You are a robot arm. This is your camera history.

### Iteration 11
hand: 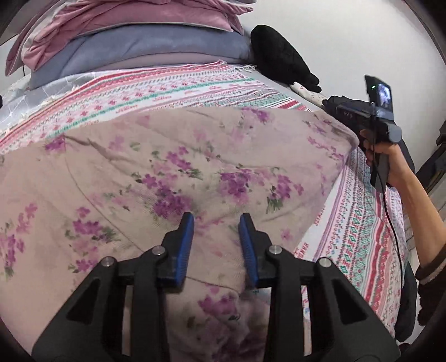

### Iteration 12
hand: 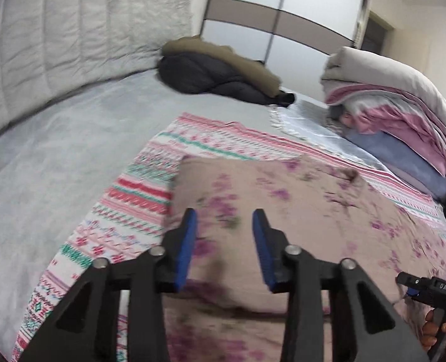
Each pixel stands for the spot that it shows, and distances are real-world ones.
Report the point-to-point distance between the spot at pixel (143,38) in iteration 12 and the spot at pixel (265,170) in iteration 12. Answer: 754 millimeters
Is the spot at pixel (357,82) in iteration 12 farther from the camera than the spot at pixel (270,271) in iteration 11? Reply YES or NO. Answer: YES
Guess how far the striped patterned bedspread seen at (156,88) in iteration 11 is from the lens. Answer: 277 millimeters
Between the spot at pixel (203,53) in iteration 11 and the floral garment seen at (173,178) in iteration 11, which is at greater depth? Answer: The spot at pixel (203,53) in iteration 11
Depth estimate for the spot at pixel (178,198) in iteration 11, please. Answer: 119 millimeters
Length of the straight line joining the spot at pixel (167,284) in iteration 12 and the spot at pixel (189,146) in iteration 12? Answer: 332 millimeters
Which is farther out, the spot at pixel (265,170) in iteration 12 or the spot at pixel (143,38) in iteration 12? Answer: The spot at pixel (143,38) in iteration 12
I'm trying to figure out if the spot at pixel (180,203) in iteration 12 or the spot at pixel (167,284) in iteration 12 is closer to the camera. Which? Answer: The spot at pixel (167,284) in iteration 12
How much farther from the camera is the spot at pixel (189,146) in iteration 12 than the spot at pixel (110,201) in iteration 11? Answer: 272 millimeters
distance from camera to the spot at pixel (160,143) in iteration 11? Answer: 145 millimeters
